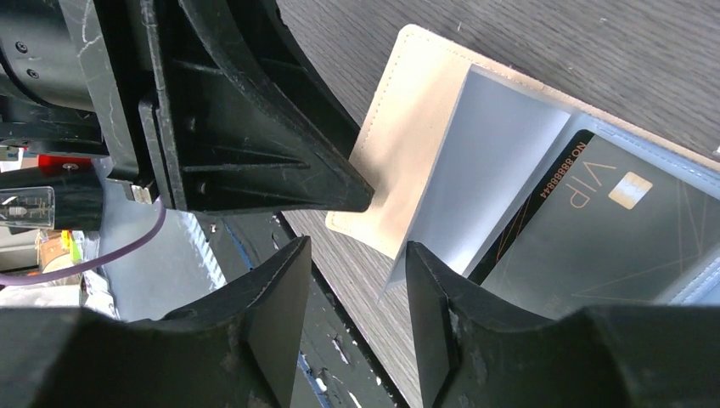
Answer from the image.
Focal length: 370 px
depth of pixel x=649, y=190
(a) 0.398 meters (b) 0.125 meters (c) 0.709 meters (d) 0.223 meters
(b) 0.125 meters
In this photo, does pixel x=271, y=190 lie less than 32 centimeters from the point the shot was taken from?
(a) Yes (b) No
(a) Yes
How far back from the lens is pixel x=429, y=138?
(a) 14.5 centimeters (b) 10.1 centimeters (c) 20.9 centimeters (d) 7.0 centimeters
(a) 14.5 centimeters
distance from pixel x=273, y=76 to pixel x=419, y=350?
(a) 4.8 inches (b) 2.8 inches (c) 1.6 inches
(a) 4.8 inches
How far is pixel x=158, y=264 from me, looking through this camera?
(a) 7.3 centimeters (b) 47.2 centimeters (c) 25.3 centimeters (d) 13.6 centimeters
(b) 47.2 centimeters
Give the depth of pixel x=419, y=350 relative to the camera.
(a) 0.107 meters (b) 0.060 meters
(a) 0.107 meters
